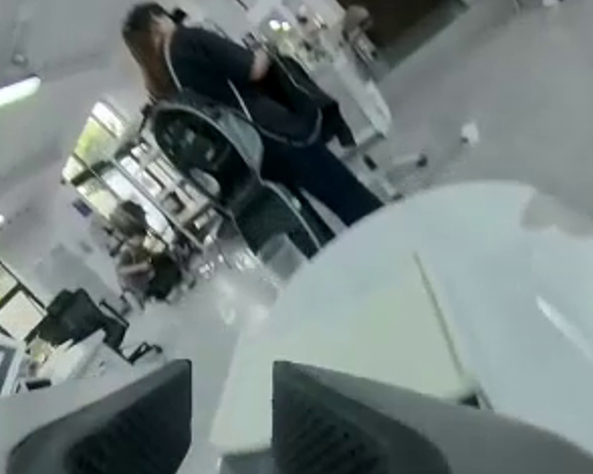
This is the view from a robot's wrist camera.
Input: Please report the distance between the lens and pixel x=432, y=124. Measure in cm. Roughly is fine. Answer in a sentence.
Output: I'd estimate 212 centimeters.
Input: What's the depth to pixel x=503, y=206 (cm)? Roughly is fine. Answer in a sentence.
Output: The depth is 36 centimeters.
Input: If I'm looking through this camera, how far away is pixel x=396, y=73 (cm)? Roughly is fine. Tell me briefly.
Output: About 296 centimeters from the camera.
